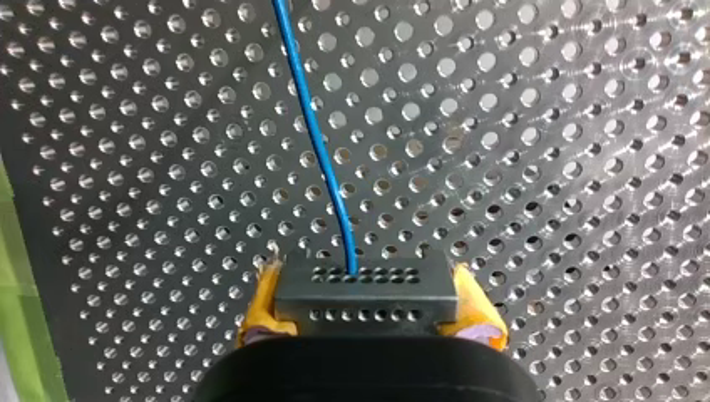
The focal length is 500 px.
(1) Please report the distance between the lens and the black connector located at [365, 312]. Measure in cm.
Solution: Around 12.2 cm
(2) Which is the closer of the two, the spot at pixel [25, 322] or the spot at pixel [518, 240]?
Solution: The spot at pixel [518, 240]
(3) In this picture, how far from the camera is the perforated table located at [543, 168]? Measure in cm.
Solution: Around 26.8 cm
